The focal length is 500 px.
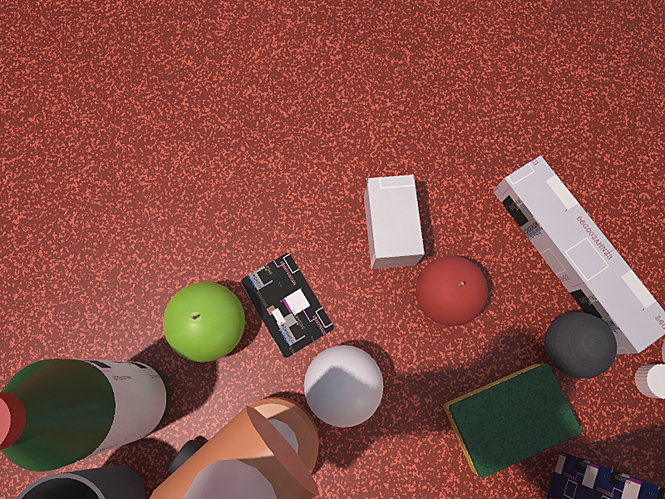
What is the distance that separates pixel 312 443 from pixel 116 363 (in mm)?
169

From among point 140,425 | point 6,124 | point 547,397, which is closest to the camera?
point 140,425

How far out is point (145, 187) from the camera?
19.59 inches

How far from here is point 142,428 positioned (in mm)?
396

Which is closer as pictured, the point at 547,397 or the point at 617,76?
the point at 547,397

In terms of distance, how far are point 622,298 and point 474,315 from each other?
133 mm

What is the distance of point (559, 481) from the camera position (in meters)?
0.42

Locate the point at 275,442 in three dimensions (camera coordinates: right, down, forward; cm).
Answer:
(-3.0, 10.2, 26.4)

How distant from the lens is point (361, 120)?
0.52 m

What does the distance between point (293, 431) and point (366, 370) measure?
8.0 centimetres

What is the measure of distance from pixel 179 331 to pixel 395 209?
0.685ft

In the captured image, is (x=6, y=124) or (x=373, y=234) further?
(x=6, y=124)

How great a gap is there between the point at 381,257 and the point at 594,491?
0.777 ft

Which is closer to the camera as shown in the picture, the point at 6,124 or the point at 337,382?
the point at 337,382

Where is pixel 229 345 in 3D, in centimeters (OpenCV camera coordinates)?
(-8.6, 8.1, 42.0)

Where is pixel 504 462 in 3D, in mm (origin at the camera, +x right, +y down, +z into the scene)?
(142, 176, 413)

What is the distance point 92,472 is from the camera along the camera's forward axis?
37.1cm

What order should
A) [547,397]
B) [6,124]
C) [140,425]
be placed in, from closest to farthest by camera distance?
[140,425] → [547,397] → [6,124]

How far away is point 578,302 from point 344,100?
0.996ft

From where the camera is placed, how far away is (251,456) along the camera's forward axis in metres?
0.24

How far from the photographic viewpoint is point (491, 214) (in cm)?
49.2

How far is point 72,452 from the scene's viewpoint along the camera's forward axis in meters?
0.30

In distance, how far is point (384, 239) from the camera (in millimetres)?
434
